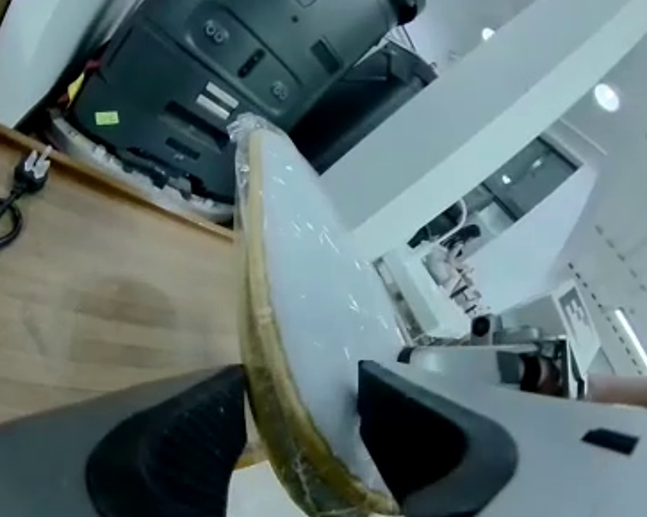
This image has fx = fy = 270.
the depth at the spot at (x=341, y=81)?
Answer:
101.8 cm
Report the depth value at the spot at (x=321, y=107).
Answer:
104.5 cm
Give me the range from the camera to the spot at (x=455, y=350).
Answer:
14.2 cm
